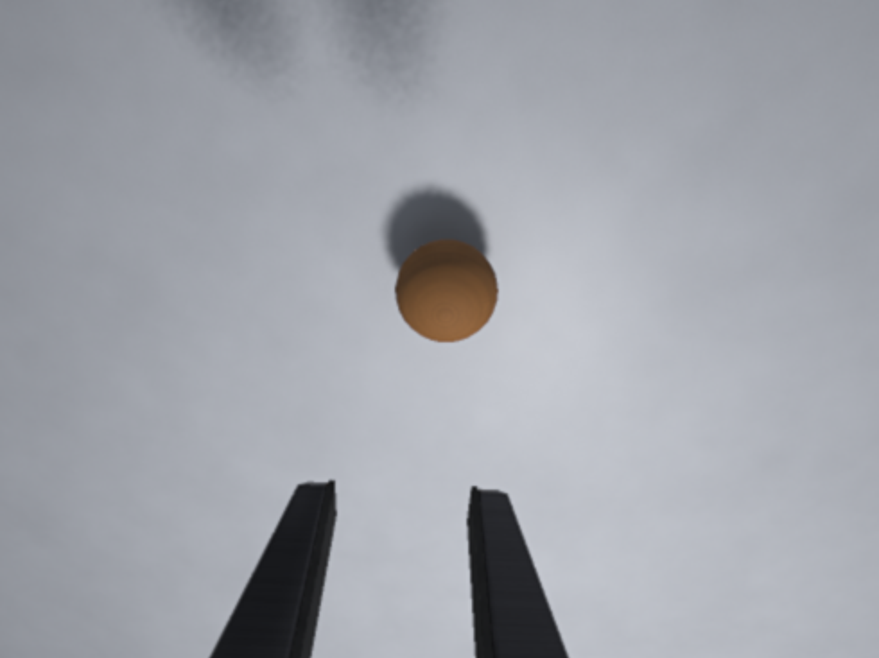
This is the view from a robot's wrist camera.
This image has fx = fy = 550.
**Question:** relative position of the ball wrt fingertips in gripper coords
**Answer:** Right: 11 millimetres, then up: 4 millimetres, then forward: 87 millimetres

**Question:** What's the distance from my viewpoint to the surface at (671, 61)?
1. 24 millimetres
2. 95 millimetres
3. 188 millimetres
4. 48 millimetres
**Answer:** 3. 188 millimetres

**Question:** Alignment to the surface at (671, 61), two components please: lateral and vertical.
1. left: 88 millimetres, then down: 74 millimetres
2. right: 88 millimetres, then up: 74 millimetres
3. right: 88 millimetres, then down: 74 millimetres
4. left: 88 millimetres, then up: 74 millimetres
**Answer:** 2. right: 88 millimetres, then up: 74 millimetres

